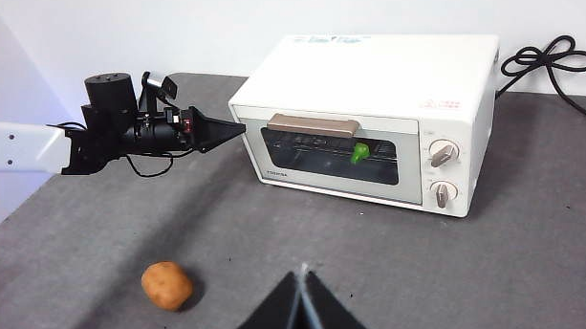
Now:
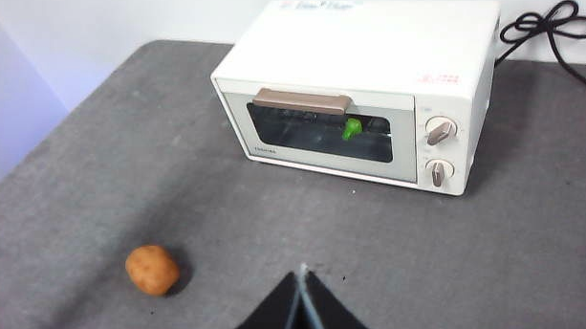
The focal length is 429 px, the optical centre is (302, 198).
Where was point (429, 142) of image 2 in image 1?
[433, 165]
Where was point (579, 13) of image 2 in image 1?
[576, 48]
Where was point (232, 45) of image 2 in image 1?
[247, 77]
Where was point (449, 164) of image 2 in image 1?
[453, 185]
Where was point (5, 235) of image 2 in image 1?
[26, 252]
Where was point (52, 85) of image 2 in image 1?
[74, 115]
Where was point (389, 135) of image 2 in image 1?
[395, 158]
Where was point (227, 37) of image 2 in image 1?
[244, 70]
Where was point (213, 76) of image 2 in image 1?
[230, 102]
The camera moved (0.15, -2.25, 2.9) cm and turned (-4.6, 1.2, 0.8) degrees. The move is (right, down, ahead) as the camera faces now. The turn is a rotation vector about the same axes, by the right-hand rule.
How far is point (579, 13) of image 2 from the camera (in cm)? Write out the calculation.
Match in image 1: (576, 48)
Lens distortion: small
Without the rotation = (576, 48) rotated by (4.6, -1.2, -0.8) degrees = (570, 7)
Disparity in x = 570 - 579 = -9 px, too small to triangulate
Depth: about 70.3 cm
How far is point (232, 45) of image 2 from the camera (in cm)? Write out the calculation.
Match in image 1: (247, 77)
Lens distortion: small
Without the rotation = (247, 77) rotated by (4.6, -1.2, -0.8) degrees = (234, 39)
Disparity in y = 39 - 45 = -6 px, too small to triangulate
Depth: about 106.0 cm
